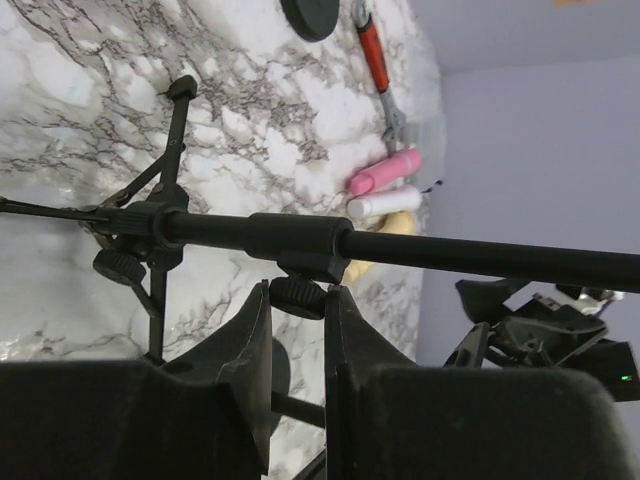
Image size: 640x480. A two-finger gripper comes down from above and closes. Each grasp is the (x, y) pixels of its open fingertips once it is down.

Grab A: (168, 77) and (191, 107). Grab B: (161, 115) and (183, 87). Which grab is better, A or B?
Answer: A

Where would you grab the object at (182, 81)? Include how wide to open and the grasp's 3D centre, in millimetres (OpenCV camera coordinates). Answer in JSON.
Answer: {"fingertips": [[157, 81], [190, 122]], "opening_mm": 33, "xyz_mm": [-96, -92, 252]}

